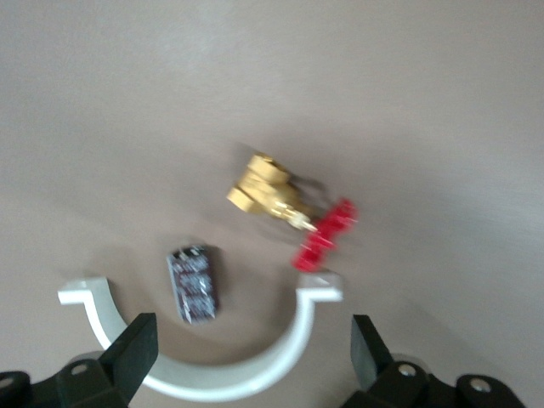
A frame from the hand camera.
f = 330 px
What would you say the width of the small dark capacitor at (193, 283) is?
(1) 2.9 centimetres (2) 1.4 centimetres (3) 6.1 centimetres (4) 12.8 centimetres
(1)
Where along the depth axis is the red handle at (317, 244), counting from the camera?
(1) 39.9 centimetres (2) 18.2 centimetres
(2)
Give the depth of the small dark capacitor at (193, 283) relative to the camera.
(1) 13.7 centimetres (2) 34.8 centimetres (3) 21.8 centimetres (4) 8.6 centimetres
(3)
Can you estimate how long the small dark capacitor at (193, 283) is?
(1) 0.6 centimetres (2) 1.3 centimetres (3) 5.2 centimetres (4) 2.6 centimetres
(3)
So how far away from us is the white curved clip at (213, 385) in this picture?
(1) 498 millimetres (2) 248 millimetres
(2)
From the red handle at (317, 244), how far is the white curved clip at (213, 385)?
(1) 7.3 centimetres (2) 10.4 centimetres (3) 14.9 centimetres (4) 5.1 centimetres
(3)
